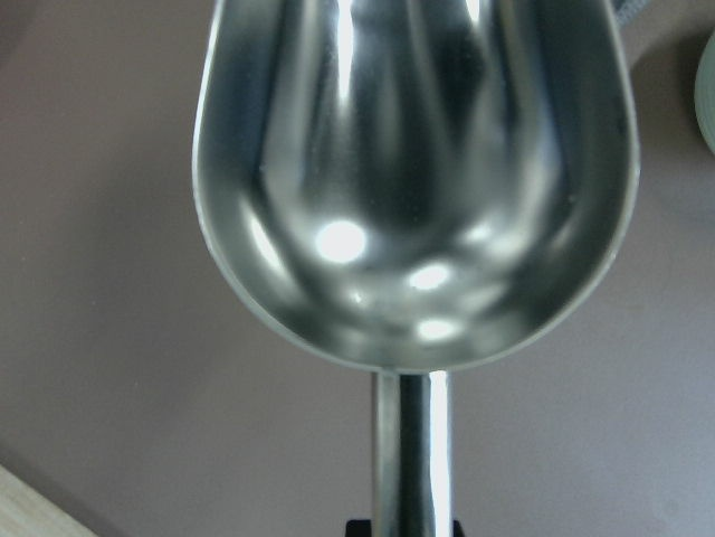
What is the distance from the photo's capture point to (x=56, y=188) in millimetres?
302

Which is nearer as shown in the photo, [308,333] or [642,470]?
[308,333]

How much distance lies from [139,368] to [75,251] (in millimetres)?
79

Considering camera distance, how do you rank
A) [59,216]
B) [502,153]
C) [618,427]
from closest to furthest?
[502,153] → [59,216] → [618,427]

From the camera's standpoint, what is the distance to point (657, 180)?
1.070ft

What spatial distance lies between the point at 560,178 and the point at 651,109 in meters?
0.22

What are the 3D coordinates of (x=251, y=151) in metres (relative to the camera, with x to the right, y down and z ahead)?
(-0.031, -0.033, 0.149)

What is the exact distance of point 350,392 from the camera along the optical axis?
12.47 inches

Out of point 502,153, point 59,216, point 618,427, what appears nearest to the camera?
point 502,153

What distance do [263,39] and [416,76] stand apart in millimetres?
46

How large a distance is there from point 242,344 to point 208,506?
0.10m

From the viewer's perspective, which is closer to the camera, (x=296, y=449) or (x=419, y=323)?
(x=419, y=323)

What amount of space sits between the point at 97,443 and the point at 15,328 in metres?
0.08

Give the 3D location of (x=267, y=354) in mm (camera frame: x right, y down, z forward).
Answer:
(-55, 53, 313)

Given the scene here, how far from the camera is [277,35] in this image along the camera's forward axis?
0.14 metres

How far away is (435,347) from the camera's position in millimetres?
146

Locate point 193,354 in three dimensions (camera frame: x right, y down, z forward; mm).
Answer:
(-99, 52, 310)

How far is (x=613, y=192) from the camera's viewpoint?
169 mm

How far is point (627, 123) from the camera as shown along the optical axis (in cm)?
16.2

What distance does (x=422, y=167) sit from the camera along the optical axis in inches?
6.24

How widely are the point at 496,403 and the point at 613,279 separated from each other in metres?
0.11

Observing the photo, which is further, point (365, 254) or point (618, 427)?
point (618, 427)

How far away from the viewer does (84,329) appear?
30.5cm
